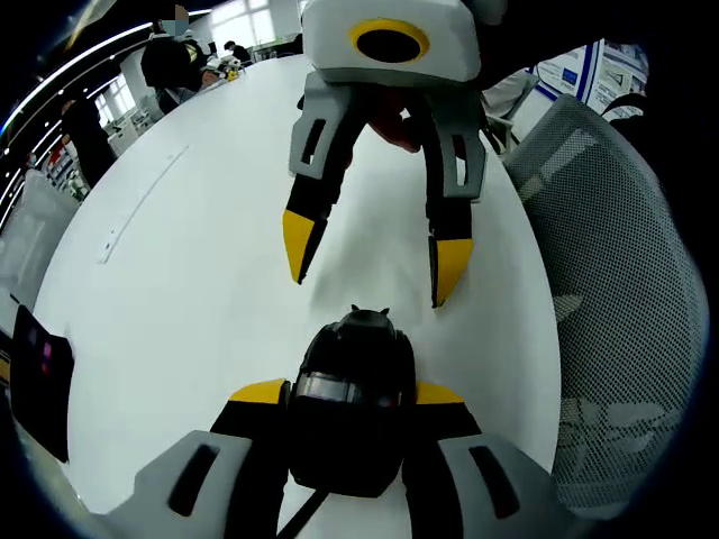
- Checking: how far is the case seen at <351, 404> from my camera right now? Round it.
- 0.07 m
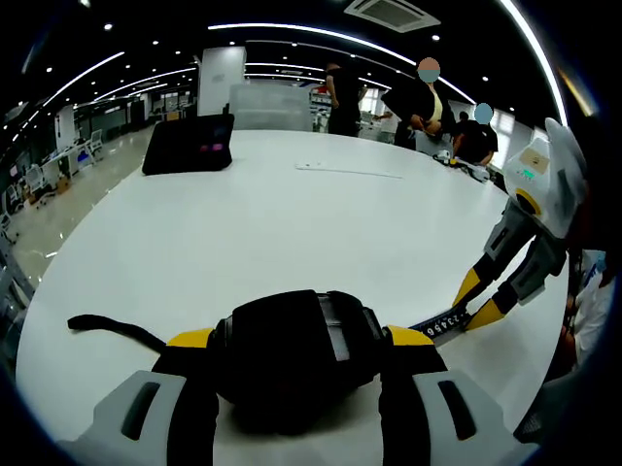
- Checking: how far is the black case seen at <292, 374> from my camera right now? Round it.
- 0.06 m
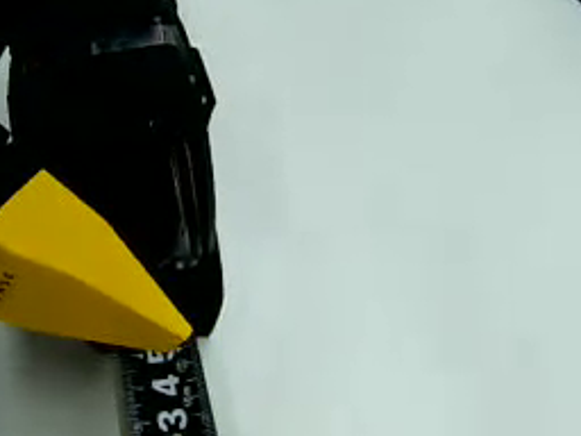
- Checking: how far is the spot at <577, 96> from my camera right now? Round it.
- 0.26 m
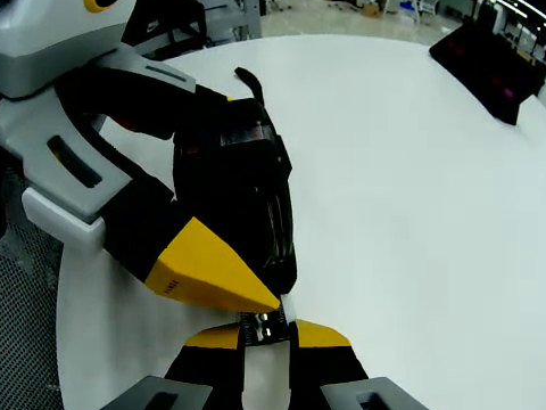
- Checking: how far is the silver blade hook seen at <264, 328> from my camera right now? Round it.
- 0.11 m
